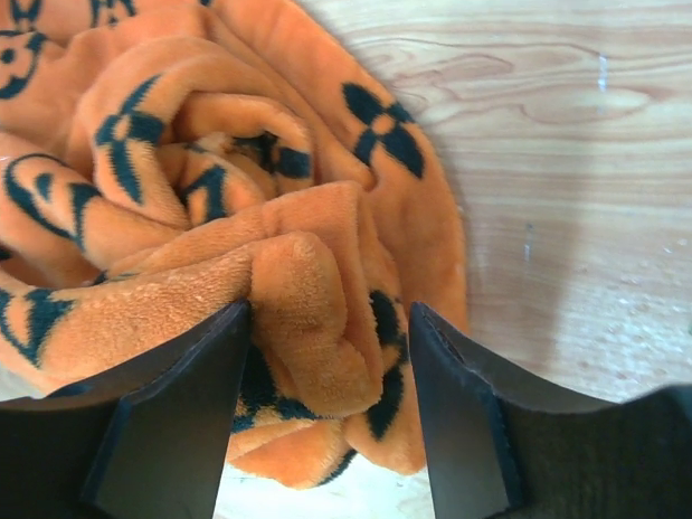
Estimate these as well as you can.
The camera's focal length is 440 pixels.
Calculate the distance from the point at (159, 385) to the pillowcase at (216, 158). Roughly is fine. roughly 0.11 m
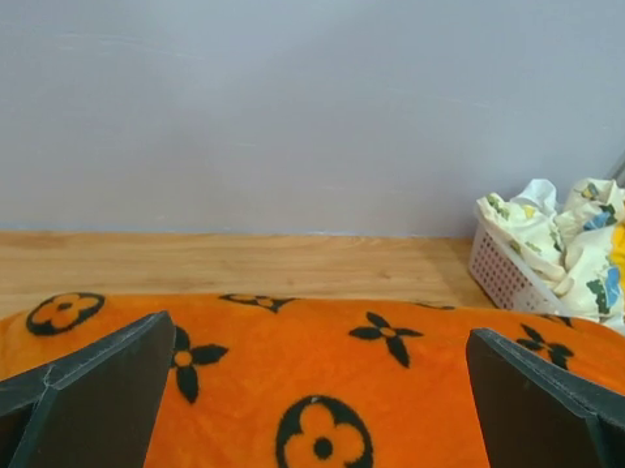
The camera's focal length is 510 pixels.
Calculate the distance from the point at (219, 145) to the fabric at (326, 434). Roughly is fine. roughly 0.42 m
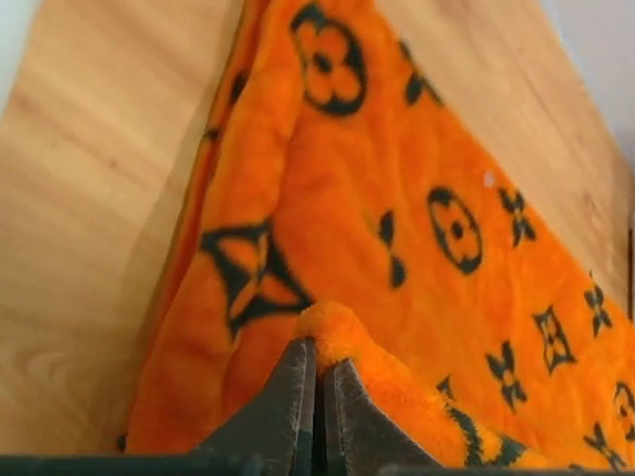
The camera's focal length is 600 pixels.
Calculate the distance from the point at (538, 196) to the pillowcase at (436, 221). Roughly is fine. roughly 0.22 m
